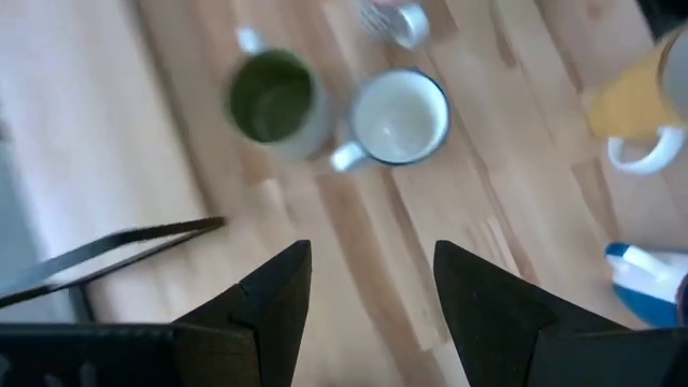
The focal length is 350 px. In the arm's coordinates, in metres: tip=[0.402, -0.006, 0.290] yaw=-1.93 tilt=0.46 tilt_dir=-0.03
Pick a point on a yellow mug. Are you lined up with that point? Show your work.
Yellow mug: at (639, 111)
Where the gripper would land: (397, 235)
Offset right in the image ~ 0.211 m
Offset up in the image ~ 0.108 m
Image right, in the arm's axes = (cos(yaw), sin(yaw)) = (cos(-1.93), sin(-1.93)) = (-0.352, -0.936)
Image up, in the arm's axes = (-sin(yaw), cos(yaw)) = (0.936, -0.352)
Move = offset right * image right + offset up * image up = 0.211 * (-0.352, -0.936) + 0.108 * (0.936, -0.352) = (0.027, -0.236) m
New position = tip + move = (0.402, -0.006) + (0.027, -0.236) = (0.429, -0.242) m
Distance to move = sqrt(0.027**2 + (-0.236)**2) = 0.238 m
Lined up (within 0.02 m)? 0.238 >= 0.02, so no
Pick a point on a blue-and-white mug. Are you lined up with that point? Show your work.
Blue-and-white mug: at (400, 108)
Where the gripper would land: (397, 235)
Offset right in the image ~ 0.006 m
Offset up in the image ~ 0.117 m
Image right, in the arm's axes = (cos(yaw), sin(yaw)) = (cos(-1.93), sin(-1.93)) = (-0.352, -0.936)
Image up, in the arm's axes = (-sin(yaw), cos(yaw)) = (0.936, -0.352)
Move = offset right * image right + offset up * image up = 0.006 * (-0.352, -0.936) + 0.117 * (0.936, -0.352) = (0.107, -0.047) m
New position = tip + move = (0.402, -0.006) + (0.107, -0.047) = (0.509, -0.053) m
Distance to move = sqrt(0.107**2 + (-0.047)**2) = 0.117 m
Lined up (within 0.02 m)? 0.117 >= 0.02, so no
